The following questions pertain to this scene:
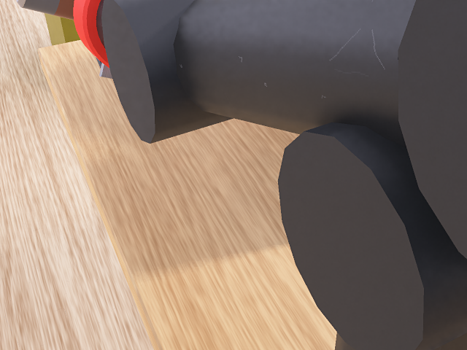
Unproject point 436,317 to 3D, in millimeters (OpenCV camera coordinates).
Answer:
(57, 40, 174)

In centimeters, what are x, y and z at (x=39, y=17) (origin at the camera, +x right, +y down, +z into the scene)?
(-88.2, -71.6, 280.2)

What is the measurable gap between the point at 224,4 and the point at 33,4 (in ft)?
1.138

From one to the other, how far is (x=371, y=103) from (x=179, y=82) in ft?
0.483

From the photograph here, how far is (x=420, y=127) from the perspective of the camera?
0.147m

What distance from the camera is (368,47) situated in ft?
0.575

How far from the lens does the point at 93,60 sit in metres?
0.737

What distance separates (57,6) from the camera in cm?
57.0

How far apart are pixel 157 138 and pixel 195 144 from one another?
10.40 inches

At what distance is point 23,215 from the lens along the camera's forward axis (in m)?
1.734

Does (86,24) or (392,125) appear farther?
(86,24)

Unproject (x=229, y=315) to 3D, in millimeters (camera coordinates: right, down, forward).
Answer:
(-3, 98, 432)

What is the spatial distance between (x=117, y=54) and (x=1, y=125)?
190.5 cm

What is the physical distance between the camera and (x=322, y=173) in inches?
7.79

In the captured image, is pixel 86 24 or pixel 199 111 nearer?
pixel 199 111

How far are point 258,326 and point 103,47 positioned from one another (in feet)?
0.752

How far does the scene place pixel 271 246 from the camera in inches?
19.06

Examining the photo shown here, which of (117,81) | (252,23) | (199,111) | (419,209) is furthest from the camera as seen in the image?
(117,81)

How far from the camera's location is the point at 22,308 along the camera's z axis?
4.823 ft

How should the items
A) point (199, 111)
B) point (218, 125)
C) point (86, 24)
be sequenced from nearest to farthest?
1. point (199, 111)
2. point (86, 24)
3. point (218, 125)

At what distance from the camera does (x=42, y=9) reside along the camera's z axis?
572 millimetres

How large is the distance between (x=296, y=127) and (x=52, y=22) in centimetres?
222.2
